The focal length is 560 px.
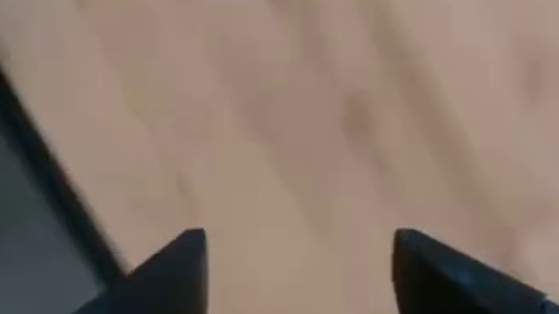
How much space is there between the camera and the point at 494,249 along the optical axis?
0.320m

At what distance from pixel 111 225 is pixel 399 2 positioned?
20.3 centimetres

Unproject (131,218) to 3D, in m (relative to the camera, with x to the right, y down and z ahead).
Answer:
(-0.085, 0.035, 0.320)

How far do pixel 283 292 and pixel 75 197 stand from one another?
13.2 cm

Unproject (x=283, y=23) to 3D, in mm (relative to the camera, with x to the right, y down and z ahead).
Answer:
(2, -72, 304)

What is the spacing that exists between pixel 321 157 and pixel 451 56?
0.088 m

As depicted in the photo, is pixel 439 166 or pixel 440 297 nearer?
pixel 440 297

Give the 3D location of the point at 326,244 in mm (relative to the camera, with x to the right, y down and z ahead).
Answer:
(26, 49, 321)

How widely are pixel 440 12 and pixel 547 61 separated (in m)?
0.063

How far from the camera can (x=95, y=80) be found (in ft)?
1.015

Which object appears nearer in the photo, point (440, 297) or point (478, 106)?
point (440, 297)

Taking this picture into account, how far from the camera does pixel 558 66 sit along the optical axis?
30.7 cm

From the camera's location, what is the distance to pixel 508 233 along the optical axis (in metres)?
0.319

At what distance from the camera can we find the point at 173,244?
96 millimetres

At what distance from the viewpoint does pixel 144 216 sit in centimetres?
31.9

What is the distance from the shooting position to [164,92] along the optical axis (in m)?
0.310

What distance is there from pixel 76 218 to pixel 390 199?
0.180m

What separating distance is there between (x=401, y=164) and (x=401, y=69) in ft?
0.170

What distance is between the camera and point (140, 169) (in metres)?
0.316

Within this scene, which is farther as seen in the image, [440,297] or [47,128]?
[47,128]

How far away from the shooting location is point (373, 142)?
0.313m
